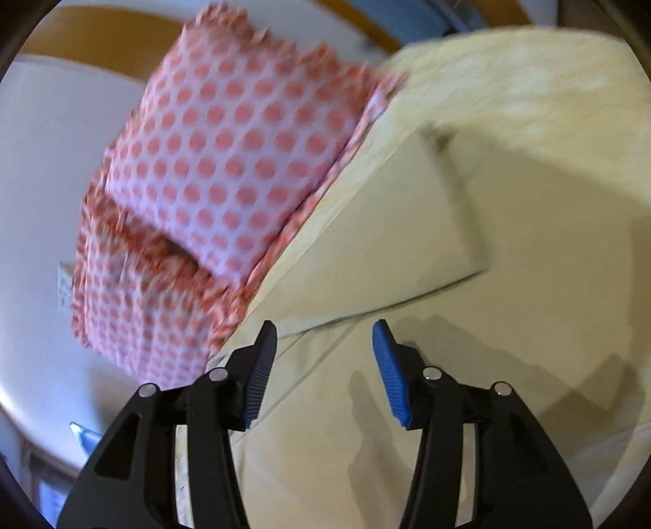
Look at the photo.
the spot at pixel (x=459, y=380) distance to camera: 0.095 m
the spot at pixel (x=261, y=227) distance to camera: 0.340 m
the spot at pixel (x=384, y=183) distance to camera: 0.206 m
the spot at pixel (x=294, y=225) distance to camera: 0.332 m
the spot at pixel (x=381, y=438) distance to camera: 0.112 m
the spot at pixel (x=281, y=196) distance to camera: 0.317 m
